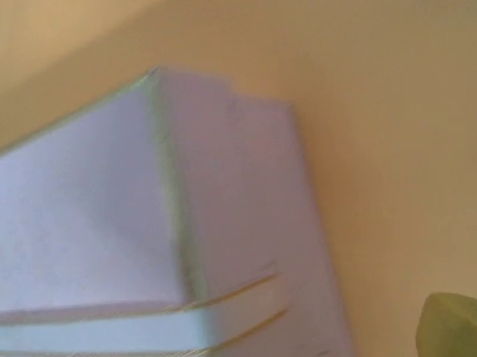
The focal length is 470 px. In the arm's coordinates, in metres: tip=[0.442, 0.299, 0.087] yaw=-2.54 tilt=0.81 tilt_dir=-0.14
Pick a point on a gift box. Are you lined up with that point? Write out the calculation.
Gift box: at (140, 246)
Going straight down, the gripper lands at: (211, 311)
Error right in the image ≈ -0.017 m
Error up in the image ≈ 0.012 m
Image right, in the arm's axes = (cos(yaw), sin(yaw)) = (cos(-2.54), sin(-2.54)) = (-0.824, -0.566)
Image up, in the arm's axes = (-sin(yaw), cos(yaw)) = (0.566, -0.824)
Move = error right · image right + error up · image up = -0.017 · (-0.824, -0.566) + 0.012 · (0.566, -0.824) = (0.021, 0.000) m
New position = tip + move = (0.442, 0.299) + (0.021, 0.000) = (0.463, 0.299) m
Length of the move = √(0.021² + 0.000²) = 0.021 m
Lined up (within 0.02 m)? 0.021 ≥ 0.02, so no
